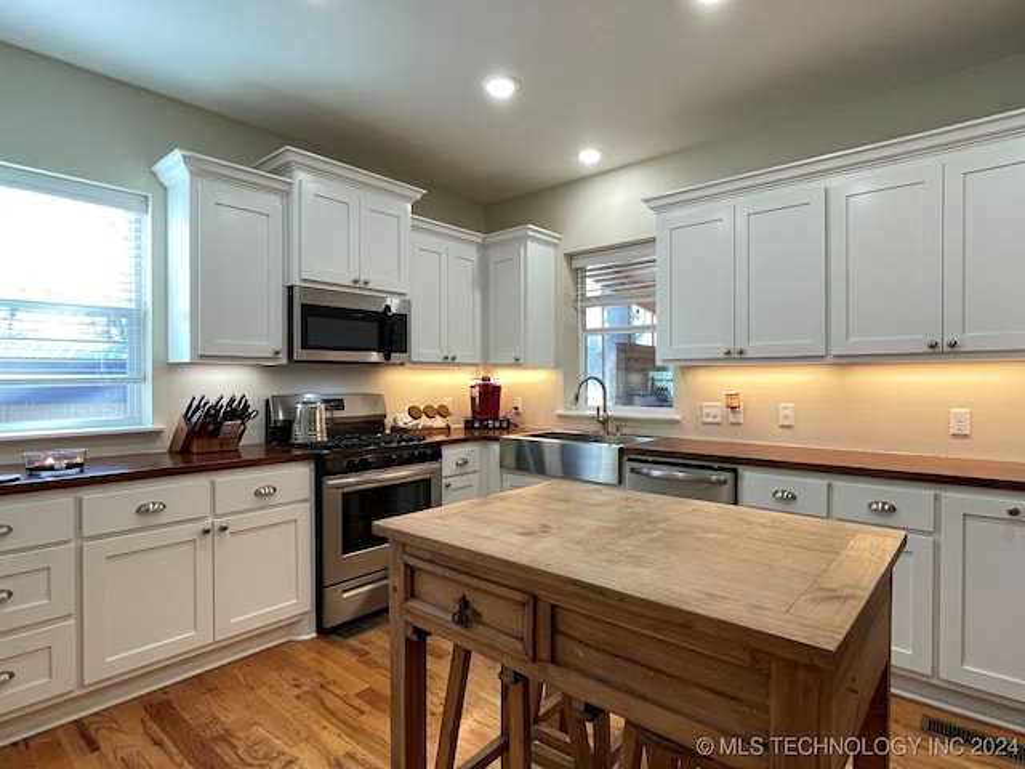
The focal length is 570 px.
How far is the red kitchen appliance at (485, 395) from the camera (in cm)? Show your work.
Endpoints: (486, 375), (486, 420)
True size ≈ 34.2 cm
Size in pixels = 420 − 375 = 45 px
Distance = focal length × true size ÷ size in pixels = 570 × 34.2 ÷ 45 = 433.2 cm
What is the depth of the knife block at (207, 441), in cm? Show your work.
Endpoints: (172, 434), (241, 440)
True size ≈ 35.1 cm
Size in pixels = √((241 − 172)² + (440 − 434)²) = 69 px
Distance = focal length × true size ÷ size in pixels = 570 × 35.1 ÷ 69 = 290.0 cm
